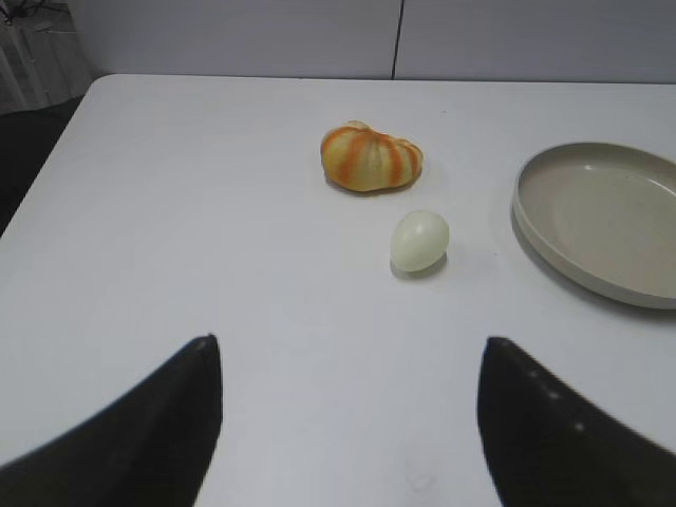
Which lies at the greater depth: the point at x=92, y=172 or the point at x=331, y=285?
point at x=92, y=172
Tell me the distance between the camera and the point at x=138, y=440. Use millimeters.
77
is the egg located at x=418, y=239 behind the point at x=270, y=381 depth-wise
Yes
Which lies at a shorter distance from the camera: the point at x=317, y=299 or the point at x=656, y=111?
point at x=317, y=299
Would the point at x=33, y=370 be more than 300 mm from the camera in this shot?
Yes
